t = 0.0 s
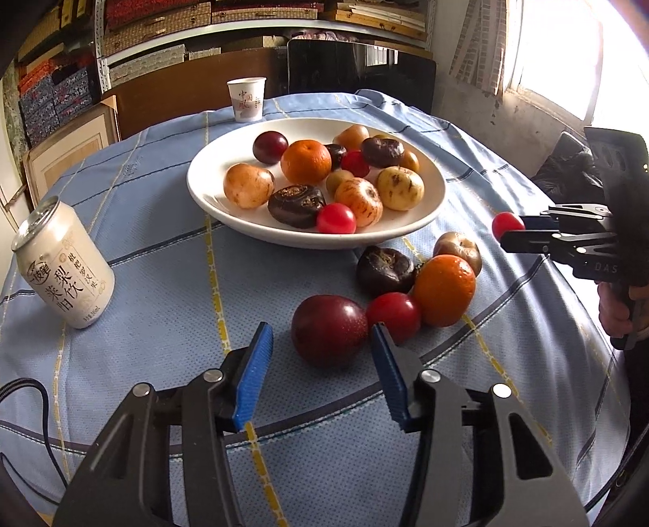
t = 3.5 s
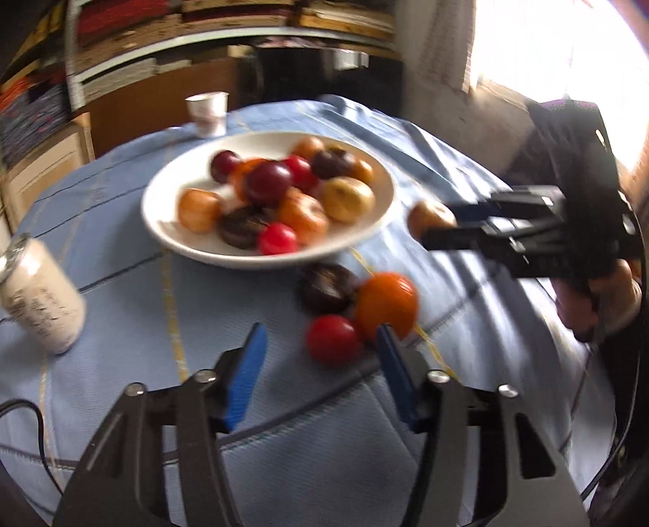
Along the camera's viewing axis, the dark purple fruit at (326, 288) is 0.160 m out.
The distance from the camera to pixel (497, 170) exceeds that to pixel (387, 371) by 0.998 m.
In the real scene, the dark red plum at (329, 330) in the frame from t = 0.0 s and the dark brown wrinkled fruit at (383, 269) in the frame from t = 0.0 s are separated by 0.061 m, point to point.
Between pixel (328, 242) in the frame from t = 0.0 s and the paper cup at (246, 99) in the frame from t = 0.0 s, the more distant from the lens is the paper cup at (246, 99) in the frame from t = 0.0 s.
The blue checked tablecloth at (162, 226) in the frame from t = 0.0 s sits 0.201 m from the camera.
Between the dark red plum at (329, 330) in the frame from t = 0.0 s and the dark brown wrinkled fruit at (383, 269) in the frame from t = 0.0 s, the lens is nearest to the dark red plum.
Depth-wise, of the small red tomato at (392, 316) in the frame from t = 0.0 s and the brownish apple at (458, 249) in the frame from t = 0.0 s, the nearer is the small red tomato.
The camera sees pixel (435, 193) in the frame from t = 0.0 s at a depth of 0.208 m.
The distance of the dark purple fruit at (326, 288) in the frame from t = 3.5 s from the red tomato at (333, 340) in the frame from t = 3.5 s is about 0.038 m.
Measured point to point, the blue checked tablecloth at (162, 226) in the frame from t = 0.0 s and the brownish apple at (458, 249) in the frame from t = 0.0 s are 0.255 m apart.
